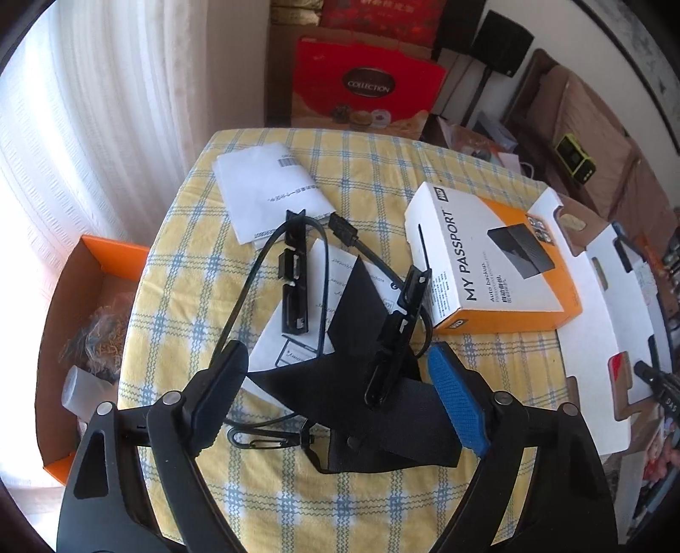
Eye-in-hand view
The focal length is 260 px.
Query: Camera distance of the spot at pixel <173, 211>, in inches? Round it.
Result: Approx. 7 inches
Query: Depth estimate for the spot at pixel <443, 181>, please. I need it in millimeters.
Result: Approx. 252 millimeters
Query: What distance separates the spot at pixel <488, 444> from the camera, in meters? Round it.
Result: Approx. 0.05 meters
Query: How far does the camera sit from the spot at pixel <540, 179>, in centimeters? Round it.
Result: Approx. 60 centimeters
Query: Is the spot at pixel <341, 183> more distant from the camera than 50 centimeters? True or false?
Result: False
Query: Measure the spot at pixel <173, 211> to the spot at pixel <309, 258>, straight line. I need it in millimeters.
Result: Approx. 124 millimeters
